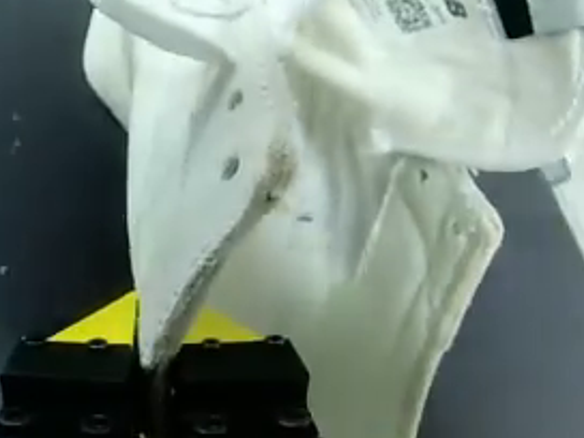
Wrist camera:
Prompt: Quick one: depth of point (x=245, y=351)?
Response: About 9.9 centimeters from the camera.

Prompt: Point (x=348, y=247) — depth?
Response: 17.4 centimeters, roughly.

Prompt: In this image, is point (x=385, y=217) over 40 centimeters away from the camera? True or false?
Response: false

